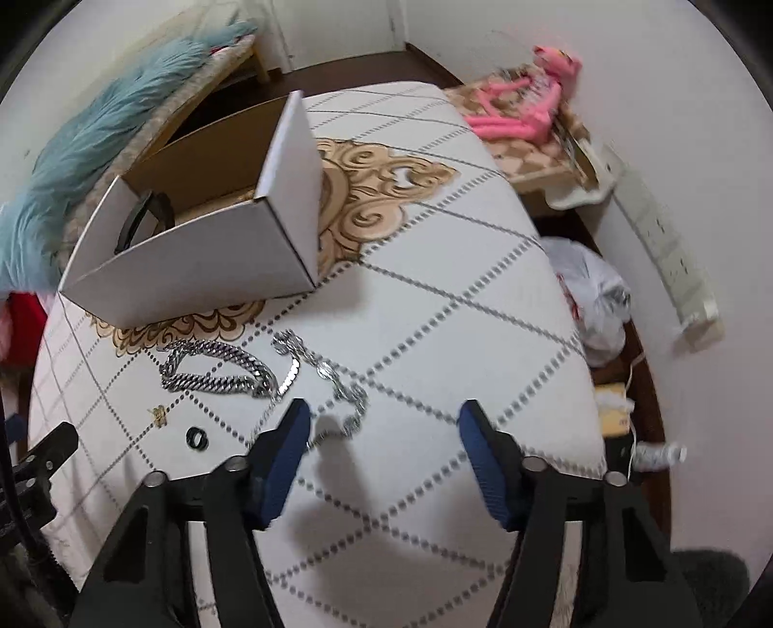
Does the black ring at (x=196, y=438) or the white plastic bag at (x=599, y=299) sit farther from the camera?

the white plastic bag

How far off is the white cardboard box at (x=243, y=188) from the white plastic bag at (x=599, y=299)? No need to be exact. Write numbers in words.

five hundred forty-six millimetres

